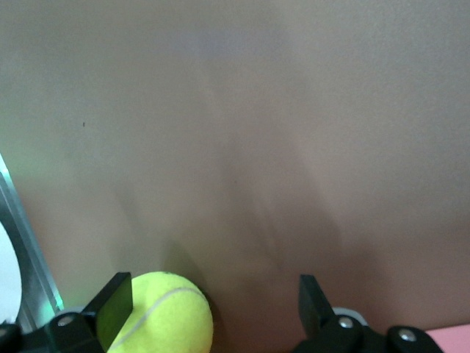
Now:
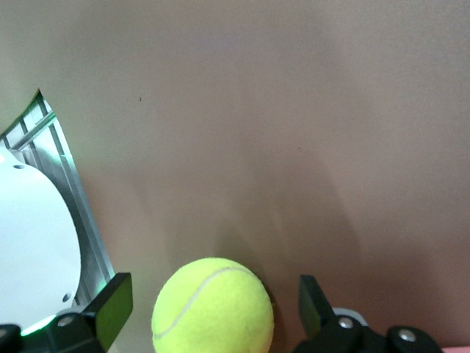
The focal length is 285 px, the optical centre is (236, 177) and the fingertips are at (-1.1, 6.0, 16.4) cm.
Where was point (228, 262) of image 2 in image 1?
[179, 280]
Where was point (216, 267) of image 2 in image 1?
[169, 287]
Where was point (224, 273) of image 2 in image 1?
[176, 294]
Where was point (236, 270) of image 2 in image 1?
[187, 290]
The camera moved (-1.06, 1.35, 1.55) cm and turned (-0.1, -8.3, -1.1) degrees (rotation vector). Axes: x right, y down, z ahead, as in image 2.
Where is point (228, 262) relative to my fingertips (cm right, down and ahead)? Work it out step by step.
Match in image 1: (179, 280)
Lens distortion: small
Corrected for the turn = (179, 280) rotated by (0.1, 8.3, 1.1) degrees = (219, 277)
Parallax in y = 277 - 262 = 15 px
Pixels from centre = 277 - 177 = 100 px
Depth = (focal length * move down - pixels from centre * move ahead) / parallax = (285 * 1.35 - 100 * 1.55) / 15 = (384.75 - 155) / 15 = 229.75 / 15 = 15.3 cm
Right of the camera = (x - centre x) * depth / focal length = (228 - 236) * 15.3 / 285 = -0.4 cm
Down from the camera = (y - centre y) * depth / focal length = (262 - 177) * 15.3 / 285 = 4.6 cm
From the fingertips = (right, down, depth) - fingertips = (-0.4, 4.6, 15.3) - (-1.1, 6.0, 16.4) = (0.7, -1.4, -1.1) cm
If I closed now, would that point be between the fingertips? maybe
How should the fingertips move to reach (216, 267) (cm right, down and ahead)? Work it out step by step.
Match in image 1: (169, 287)
Lens distortion: small
Corrected for the turn = (169, 287) rotated by (0.1, 8.3, 1.1) degrees = (209, 283)
Parallax in y = 283 - 267 = 16 px
Pixels from centre = 283 - 177 = 106 px
Depth = (focal length * move down - pixels from centre * move ahead) / parallax = (285 * 1.35 - 106 * 1.55) / 16 = (384.75 - 164.3) / 16 = 220.45 / 16 = 13.8 cm
Right of the camera = (x - centre x) * depth / focal length = (216 - 236) * 13.8 / 285 = -1.0 cm
Down from the camera = (y - centre y) * depth / focal length = (267 - 177) * 13.8 / 285 = 4.4 cm
From the fingertips = (right, down, depth) - fingertips = (-1.0, 4.4, 13.8) - (-1.1, 6.0, 16.4) = (0.1, -1.6, -2.6) cm
If I closed now, would that point be between the fingertips? no
